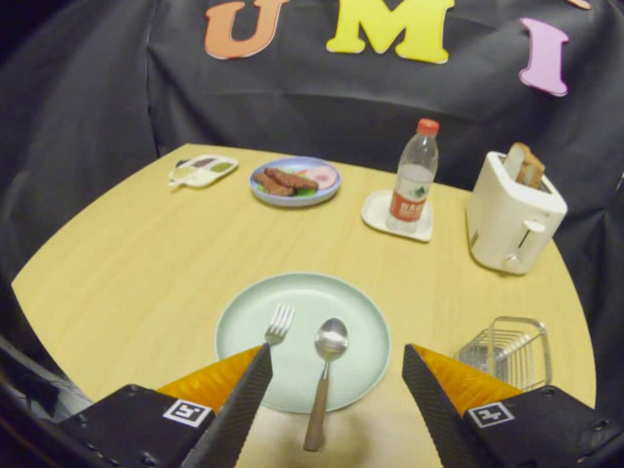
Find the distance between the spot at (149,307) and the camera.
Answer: 312 millimetres
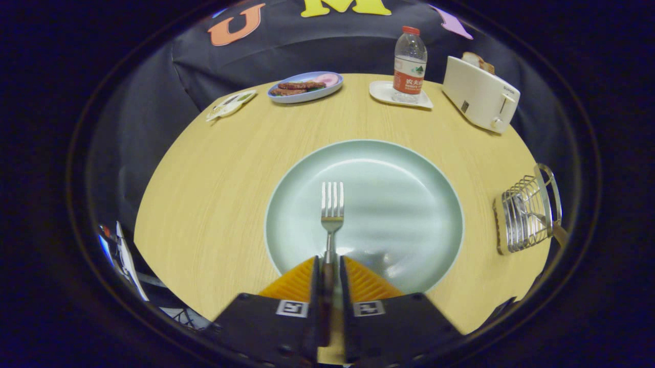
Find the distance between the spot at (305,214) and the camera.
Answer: 168 millimetres
